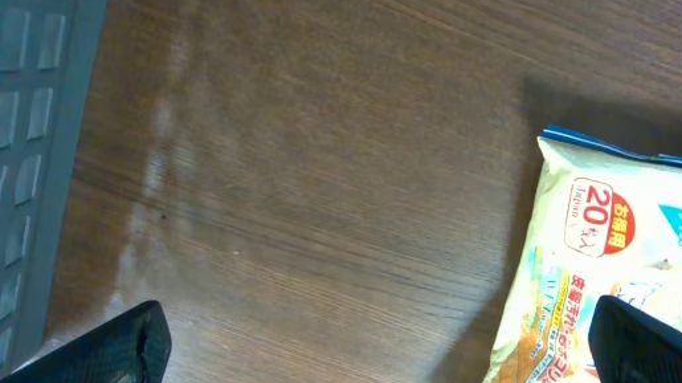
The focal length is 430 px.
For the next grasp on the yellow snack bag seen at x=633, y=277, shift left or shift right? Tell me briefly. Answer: Right, judging by the image.
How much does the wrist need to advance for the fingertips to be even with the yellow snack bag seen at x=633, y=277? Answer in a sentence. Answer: That'd be 9.9 cm.
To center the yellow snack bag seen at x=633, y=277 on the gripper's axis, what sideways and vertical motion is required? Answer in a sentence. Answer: Shift 12.7 cm right and 7.1 cm down.
